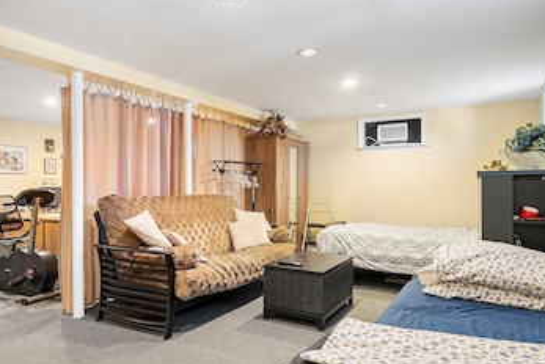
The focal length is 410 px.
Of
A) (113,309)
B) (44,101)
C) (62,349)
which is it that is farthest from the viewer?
(44,101)

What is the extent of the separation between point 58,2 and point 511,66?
414 cm

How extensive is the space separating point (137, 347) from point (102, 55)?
260 centimetres

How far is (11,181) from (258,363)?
595cm

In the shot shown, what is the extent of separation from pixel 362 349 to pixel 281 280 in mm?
2201

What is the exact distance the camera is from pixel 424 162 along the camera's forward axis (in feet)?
21.4

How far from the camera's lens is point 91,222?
3.82 metres

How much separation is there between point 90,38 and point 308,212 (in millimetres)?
4903

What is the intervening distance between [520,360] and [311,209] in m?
5.94

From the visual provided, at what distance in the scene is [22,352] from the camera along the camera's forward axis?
2792mm

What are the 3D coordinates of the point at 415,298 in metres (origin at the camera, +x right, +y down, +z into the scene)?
(0.78, 0.66, 2.37)

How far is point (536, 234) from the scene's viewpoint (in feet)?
9.71

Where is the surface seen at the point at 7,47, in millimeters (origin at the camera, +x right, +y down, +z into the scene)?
(-2062, -1038, 2946)

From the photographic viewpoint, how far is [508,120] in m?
6.05

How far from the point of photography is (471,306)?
2.22 metres

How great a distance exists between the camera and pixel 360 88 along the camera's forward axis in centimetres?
509

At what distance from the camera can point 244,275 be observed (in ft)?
12.7

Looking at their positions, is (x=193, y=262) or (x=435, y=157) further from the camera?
(x=435, y=157)

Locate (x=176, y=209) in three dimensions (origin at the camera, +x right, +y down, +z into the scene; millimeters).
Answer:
(-1046, 291, 4243)

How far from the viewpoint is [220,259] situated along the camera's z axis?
3.91 meters

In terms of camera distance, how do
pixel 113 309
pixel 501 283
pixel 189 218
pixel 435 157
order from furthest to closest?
pixel 435 157 > pixel 189 218 > pixel 113 309 > pixel 501 283

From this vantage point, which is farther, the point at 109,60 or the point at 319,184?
the point at 319,184

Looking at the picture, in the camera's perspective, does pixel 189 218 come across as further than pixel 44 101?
No
